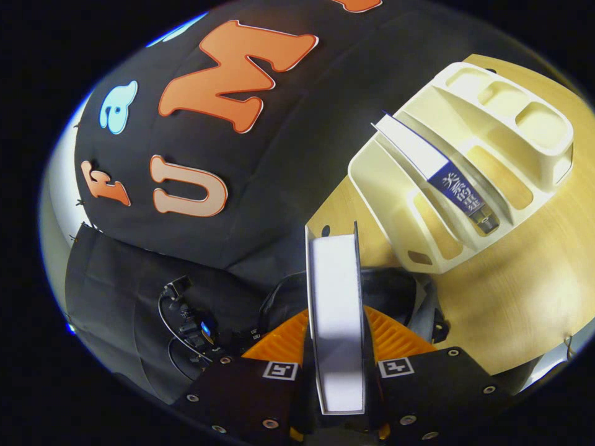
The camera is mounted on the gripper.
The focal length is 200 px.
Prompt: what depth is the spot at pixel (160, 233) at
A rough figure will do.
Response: Its depth is about 73 centimetres.

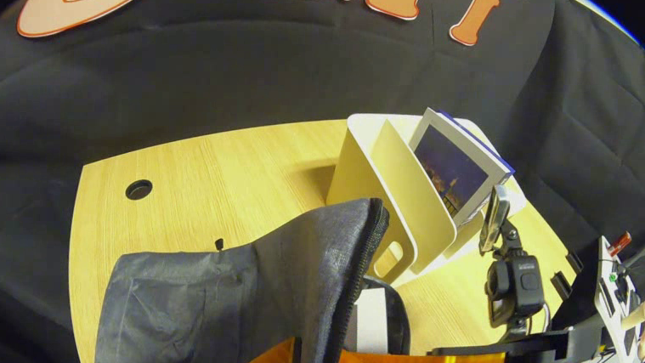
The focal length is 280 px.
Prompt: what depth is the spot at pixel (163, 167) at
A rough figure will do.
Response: Its depth is about 52 centimetres.

